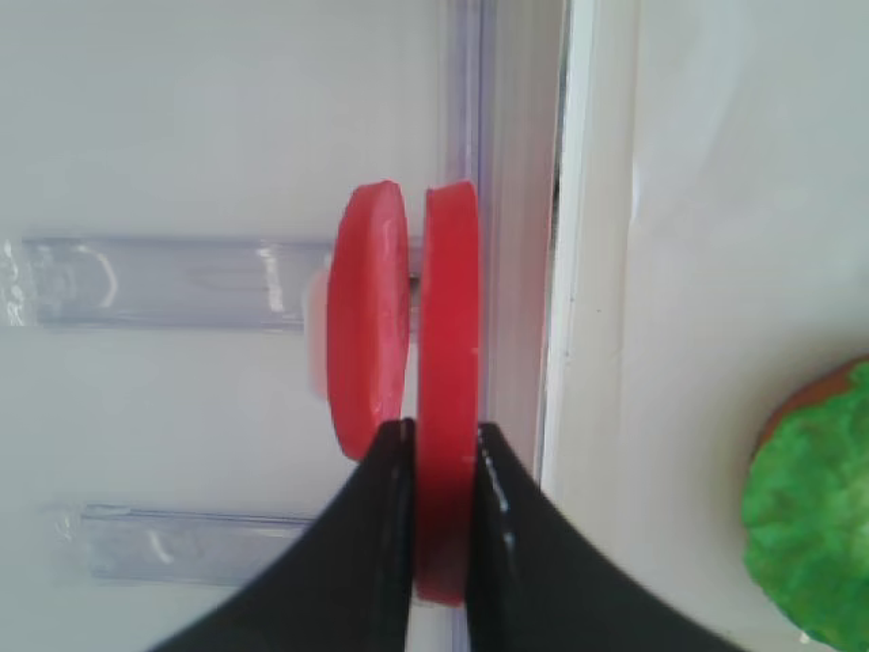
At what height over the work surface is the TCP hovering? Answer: 11.7 cm
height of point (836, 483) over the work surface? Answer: 1.9 cm
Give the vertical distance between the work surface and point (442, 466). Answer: 14.1 cm
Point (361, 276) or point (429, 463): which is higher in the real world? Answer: point (429, 463)
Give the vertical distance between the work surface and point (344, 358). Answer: 8.4 cm
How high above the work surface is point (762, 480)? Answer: 1.9 cm
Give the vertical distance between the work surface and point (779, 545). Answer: 1.9 cm
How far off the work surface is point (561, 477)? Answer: 0.0 cm
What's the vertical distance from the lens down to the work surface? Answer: 22.3 cm
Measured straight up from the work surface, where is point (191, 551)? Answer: 0.0 cm
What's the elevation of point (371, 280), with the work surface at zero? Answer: 7.7 cm
